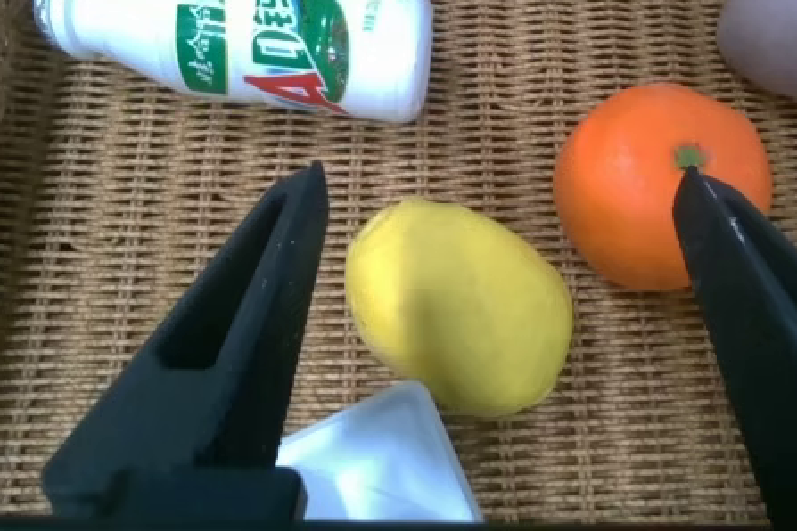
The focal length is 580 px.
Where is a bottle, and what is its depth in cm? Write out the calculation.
Location: (300, 41)
Endpoints: (35, 6), (429, 59)
Span in pixels = sqrt((429 - 35)^2 + (59 - 6)^2) = 398 px
Physical span ≈ 14.7 cm
Depth = focal length * physical span / span in pixels = 580 * 14.7 / 398 = 21.4 cm
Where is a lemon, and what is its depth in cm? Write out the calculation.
Location: (457, 293)
Endpoints: (357, 235), (556, 373)
Span in pixels = sqrt((556 - 357)^2 + (373 - 235)^2) = 242 px
Physical span ≈ 7.5 cm
Depth = focal length * physical span / span in pixels = 580 * 7.5 / 242 = 18.0 cm
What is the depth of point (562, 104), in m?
0.260
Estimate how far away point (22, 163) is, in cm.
23.5
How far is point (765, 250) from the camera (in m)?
0.100
